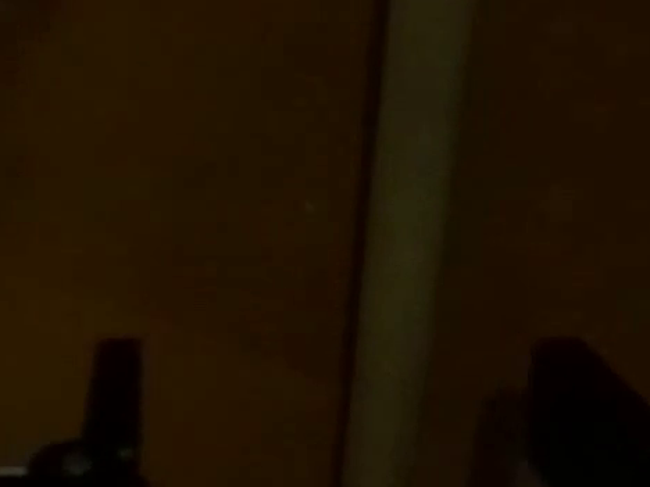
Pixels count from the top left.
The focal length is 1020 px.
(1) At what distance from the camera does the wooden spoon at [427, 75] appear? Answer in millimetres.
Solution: about 162 millimetres
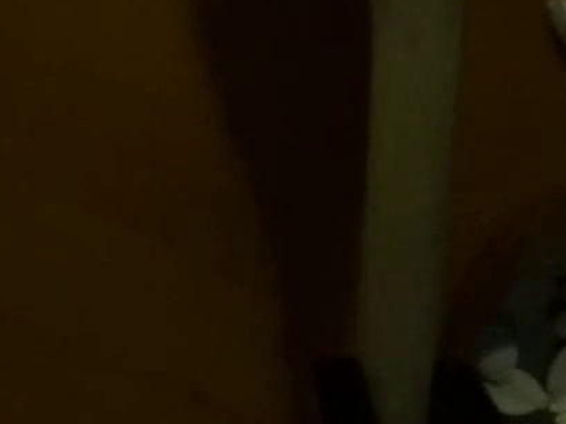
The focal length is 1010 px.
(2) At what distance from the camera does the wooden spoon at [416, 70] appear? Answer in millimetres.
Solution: about 150 millimetres
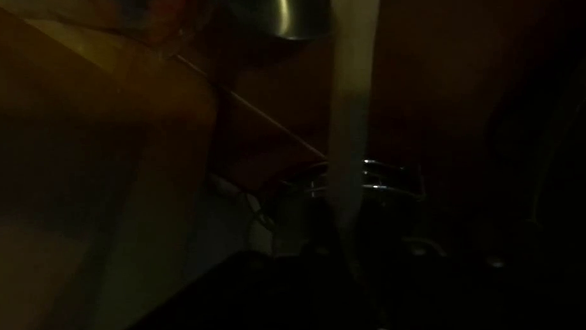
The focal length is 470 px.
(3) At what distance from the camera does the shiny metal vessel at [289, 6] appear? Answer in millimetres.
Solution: about 225 millimetres
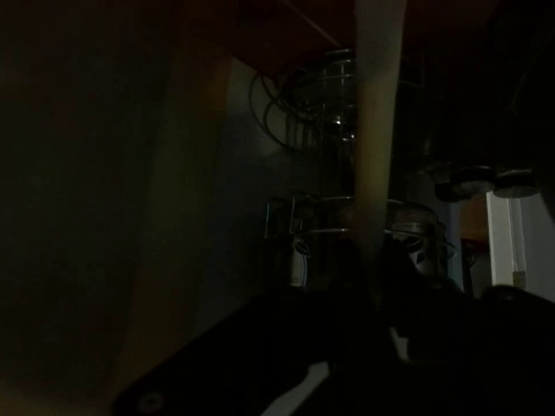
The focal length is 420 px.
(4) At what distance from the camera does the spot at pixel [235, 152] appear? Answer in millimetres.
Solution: about 405 millimetres
